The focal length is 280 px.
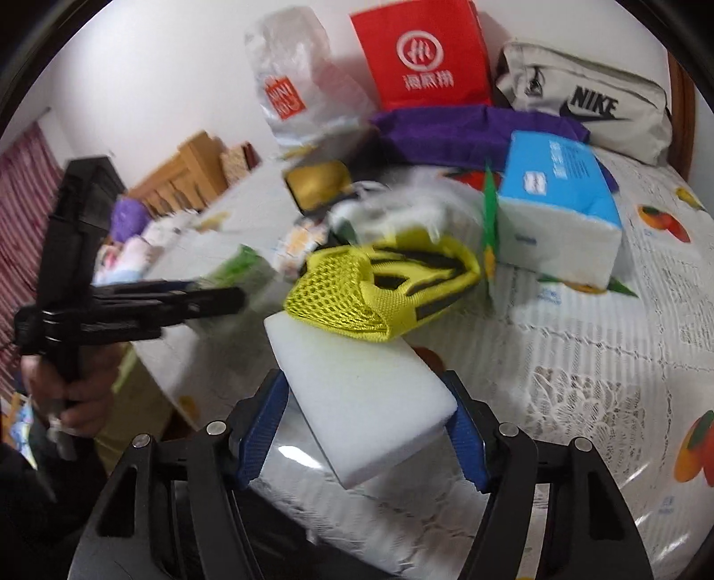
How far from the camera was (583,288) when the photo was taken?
0.15 metres

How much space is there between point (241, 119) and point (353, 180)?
79.7cm

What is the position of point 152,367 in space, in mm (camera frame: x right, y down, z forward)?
(-217, 66, 219)

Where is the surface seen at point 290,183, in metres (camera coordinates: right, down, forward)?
(-0.079, -0.131, 0.274)

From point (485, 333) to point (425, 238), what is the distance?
0.220ft

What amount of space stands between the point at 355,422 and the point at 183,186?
4.420 feet

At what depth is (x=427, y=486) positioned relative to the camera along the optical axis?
107mm

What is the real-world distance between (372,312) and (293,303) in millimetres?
33

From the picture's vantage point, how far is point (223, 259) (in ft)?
0.99

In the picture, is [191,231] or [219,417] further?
[191,231]

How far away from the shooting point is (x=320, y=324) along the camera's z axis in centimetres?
10.2

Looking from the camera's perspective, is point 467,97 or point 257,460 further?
point 467,97

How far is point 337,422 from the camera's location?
3.34 inches

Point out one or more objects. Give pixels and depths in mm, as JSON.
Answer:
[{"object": "white foam block", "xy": [357, 397], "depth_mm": 90}, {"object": "blue tissue box", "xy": [558, 210], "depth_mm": 125}]

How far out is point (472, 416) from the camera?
7.5 cm

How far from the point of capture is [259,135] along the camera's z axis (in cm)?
75.7

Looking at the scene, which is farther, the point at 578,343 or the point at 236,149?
the point at 236,149

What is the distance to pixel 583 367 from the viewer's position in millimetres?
116
